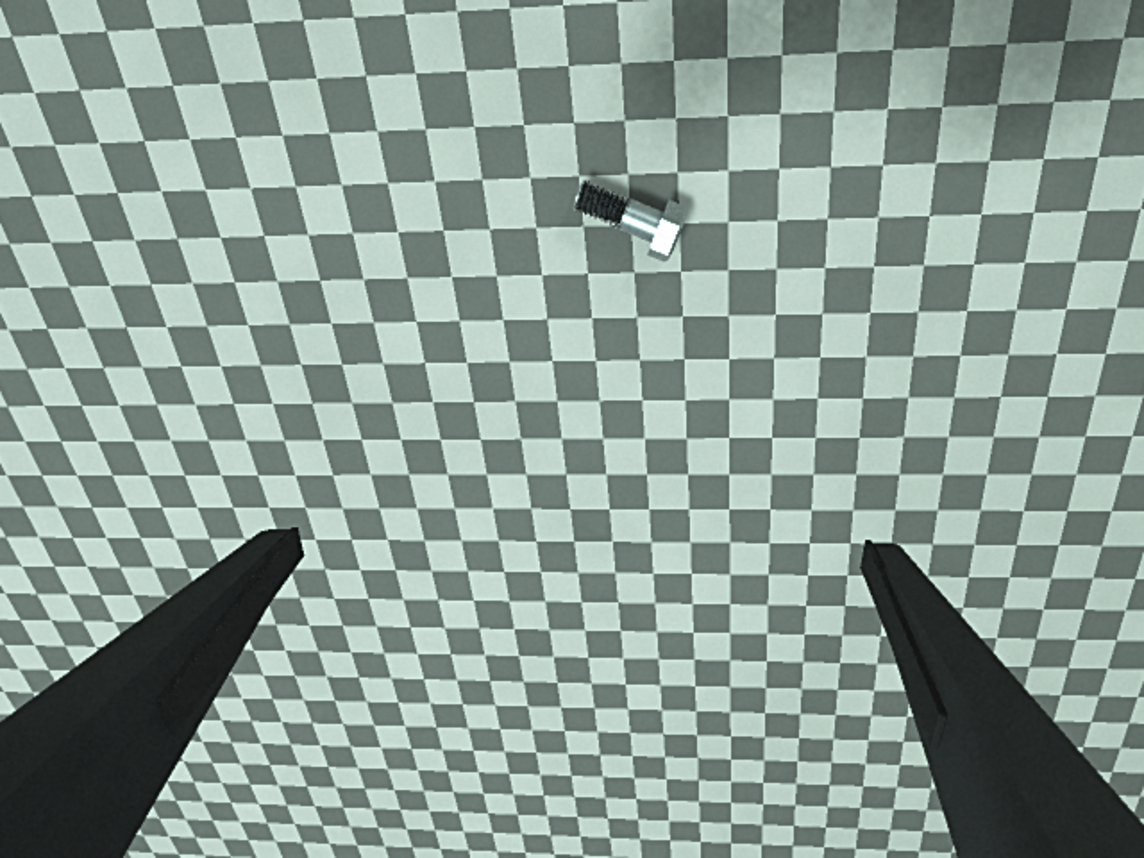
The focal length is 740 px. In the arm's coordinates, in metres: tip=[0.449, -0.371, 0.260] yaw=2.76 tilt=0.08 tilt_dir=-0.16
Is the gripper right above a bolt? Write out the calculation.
Bolt: at (635, 217)
Spot straight below the gripper: (665, 257)
Gap right in the image ~ -0.011 m
Gap up in the image ~ 0.014 m
Image right, in the arm's axes = (cos(yaw), sin(yaw)) = (cos(2.76), sin(2.76)) = (-0.928, 0.372)
Image up, in the arm's axes = (-sin(yaw), cos(yaw)) = (-0.372, -0.928)
Move = gap right * image right + gap up * image up = -0.011 * (-0.928, 0.372) + 0.014 * (-0.372, -0.928) = (0.005, -0.017) m
Goal = tip + move = (0.449, -0.371) + (0.005, -0.017) = (0.454, -0.388) m
Length of the move = sqrt(0.005**2 + (-0.017)**2) = 0.018 m
Lined up (within 0.02 m)? 0.018 < 0.02, so yes
